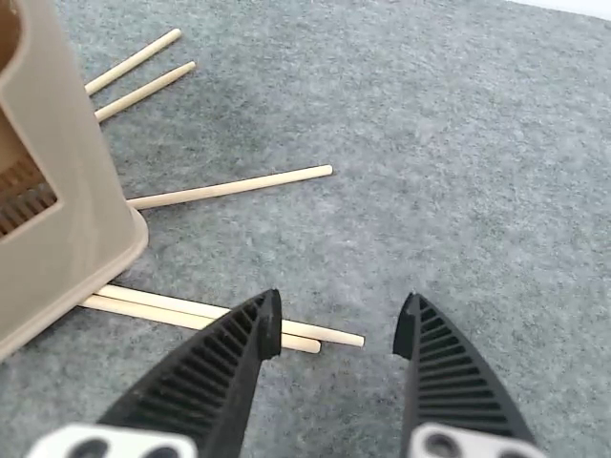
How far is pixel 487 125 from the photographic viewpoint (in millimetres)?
270

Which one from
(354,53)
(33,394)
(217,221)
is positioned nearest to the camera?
(33,394)

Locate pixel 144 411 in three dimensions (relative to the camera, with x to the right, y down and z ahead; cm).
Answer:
(-3.0, 3.6, 8.3)

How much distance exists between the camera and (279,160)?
0.794ft

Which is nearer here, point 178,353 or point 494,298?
point 178,353

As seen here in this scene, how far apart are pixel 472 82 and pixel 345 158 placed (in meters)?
0.118

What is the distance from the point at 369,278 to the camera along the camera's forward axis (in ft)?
0.669

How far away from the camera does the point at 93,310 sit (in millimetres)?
184

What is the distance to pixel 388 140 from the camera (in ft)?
0.844

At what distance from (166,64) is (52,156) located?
0.169m

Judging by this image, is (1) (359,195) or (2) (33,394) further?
(1) (359,195)

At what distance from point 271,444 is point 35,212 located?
0.118 meters

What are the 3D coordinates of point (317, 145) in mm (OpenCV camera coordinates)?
(9, -46, 250)

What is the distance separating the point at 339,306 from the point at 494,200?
0.108 metres

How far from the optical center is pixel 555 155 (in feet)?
0.853

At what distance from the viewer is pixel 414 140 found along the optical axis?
0.259 meters

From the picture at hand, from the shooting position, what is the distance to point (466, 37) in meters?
0.324

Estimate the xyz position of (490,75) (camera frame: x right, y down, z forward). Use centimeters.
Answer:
(12.9, -10.3, 29.9)

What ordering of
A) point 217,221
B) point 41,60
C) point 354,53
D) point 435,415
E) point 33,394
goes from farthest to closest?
point 354,53 → point 217,221 → point 33,394 → point 41,60 → point 435,415

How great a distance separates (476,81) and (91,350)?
0.277 metres

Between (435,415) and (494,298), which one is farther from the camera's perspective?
(494,298)

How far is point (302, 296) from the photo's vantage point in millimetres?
196

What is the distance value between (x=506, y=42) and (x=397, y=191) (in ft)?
0.585
